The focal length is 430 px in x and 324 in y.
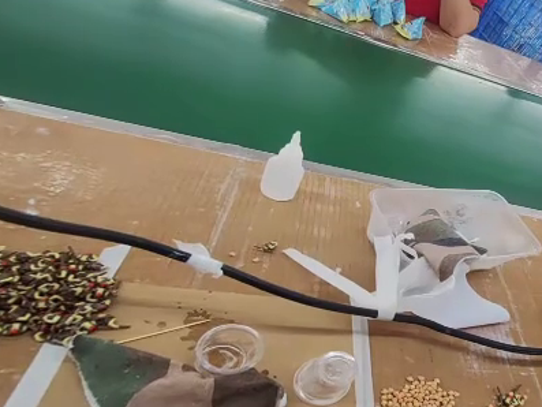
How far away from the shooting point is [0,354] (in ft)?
1.01

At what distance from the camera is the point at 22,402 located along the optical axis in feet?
0.93

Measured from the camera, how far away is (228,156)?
483mm

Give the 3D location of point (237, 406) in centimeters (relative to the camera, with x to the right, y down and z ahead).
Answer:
(-1.8, 16.5, 28.1)

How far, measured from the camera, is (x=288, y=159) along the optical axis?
0.41 meters

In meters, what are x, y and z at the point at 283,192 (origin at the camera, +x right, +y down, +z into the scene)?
(0.014, -0.014, 0.431)

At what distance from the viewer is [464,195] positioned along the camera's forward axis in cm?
44.7

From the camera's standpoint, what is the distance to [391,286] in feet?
1.05

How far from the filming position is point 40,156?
43.5 centimetres

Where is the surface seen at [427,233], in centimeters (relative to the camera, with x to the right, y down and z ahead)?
(13.8, 3.7, 37.1)

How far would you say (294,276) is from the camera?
1.238 feet

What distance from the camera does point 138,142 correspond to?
469 mm
